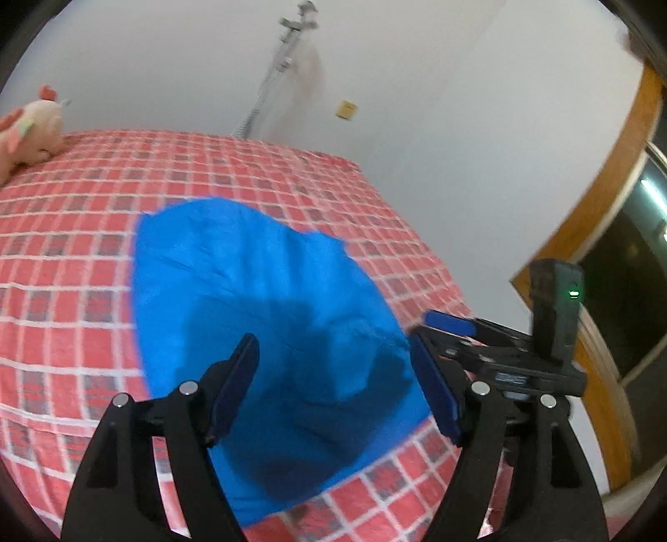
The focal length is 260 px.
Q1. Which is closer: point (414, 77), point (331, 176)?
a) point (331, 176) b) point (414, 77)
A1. a

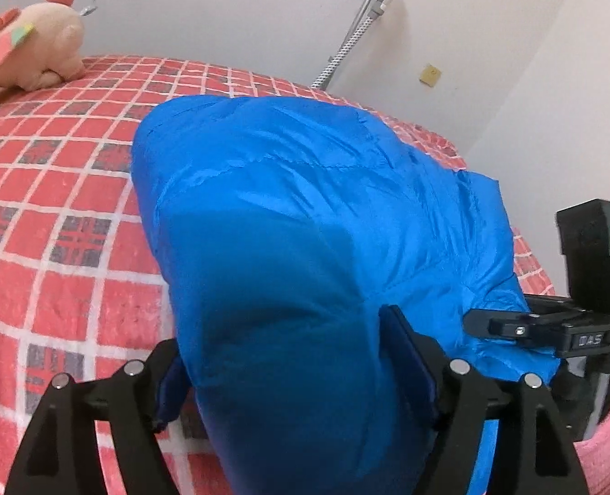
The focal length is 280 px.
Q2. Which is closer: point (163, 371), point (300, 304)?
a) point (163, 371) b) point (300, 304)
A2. a

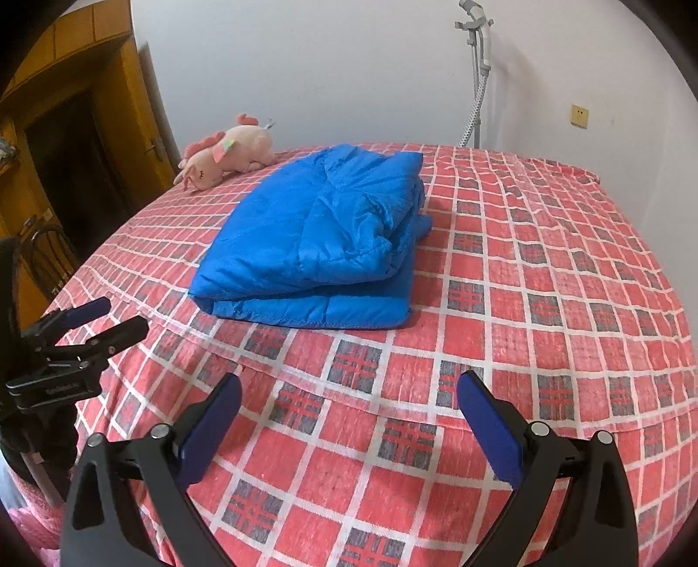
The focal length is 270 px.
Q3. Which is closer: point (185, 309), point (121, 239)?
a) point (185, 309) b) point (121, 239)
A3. a

